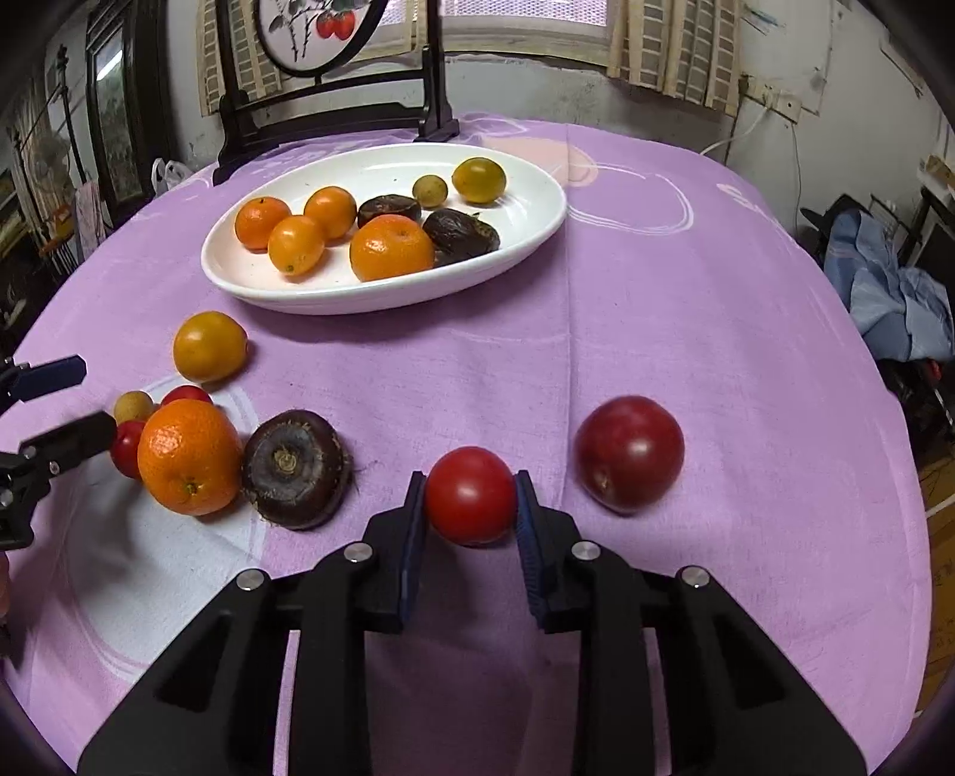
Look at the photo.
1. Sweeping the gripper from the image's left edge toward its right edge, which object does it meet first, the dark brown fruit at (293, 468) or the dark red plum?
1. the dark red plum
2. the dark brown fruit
2. the dark brown fruit
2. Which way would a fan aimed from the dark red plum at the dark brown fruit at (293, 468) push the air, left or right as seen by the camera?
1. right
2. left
2. left
